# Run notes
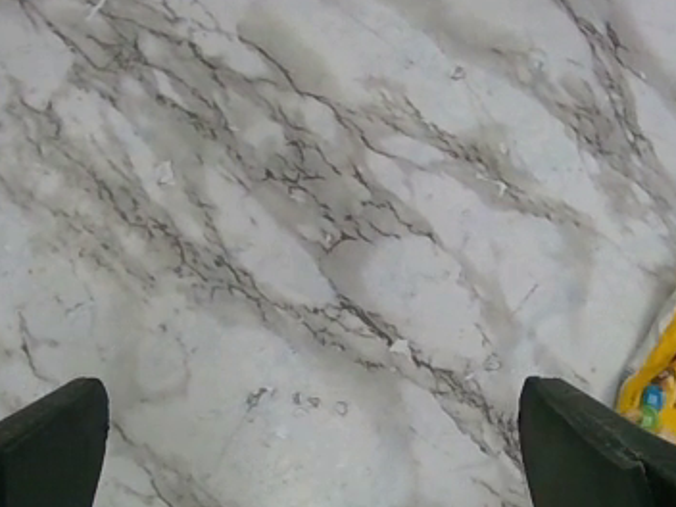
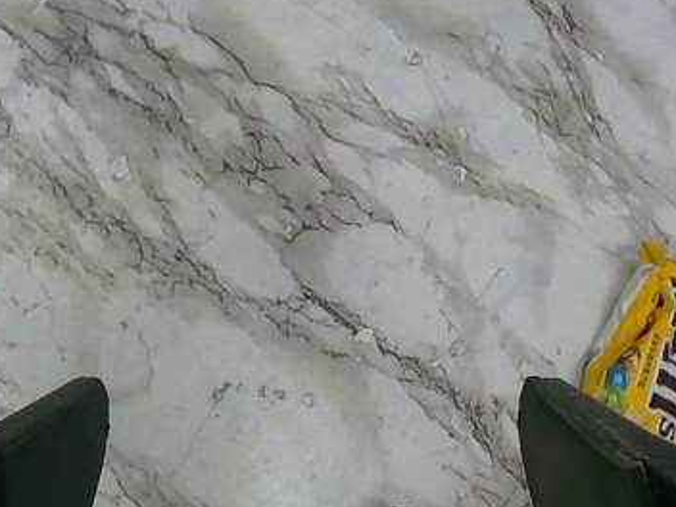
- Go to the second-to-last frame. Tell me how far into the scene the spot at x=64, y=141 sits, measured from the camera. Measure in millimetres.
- About 306 mm from the camera.
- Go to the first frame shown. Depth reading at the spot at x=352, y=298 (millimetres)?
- It's roughly 323 mm from the lens.
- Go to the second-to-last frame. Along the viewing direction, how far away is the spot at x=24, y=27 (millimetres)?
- Maybe 312 mm.
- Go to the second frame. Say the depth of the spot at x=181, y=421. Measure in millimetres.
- It's about 294 mm away.
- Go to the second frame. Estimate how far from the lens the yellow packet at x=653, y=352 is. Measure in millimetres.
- 334 mm or so.
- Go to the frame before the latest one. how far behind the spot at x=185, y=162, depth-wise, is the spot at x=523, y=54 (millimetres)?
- 56 mm.
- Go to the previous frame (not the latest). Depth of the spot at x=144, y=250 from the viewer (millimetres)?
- Roughly 305 mm.
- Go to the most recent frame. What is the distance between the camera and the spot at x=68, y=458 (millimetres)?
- Around 124 mm.
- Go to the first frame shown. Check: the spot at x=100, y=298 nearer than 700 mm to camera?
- Yes.
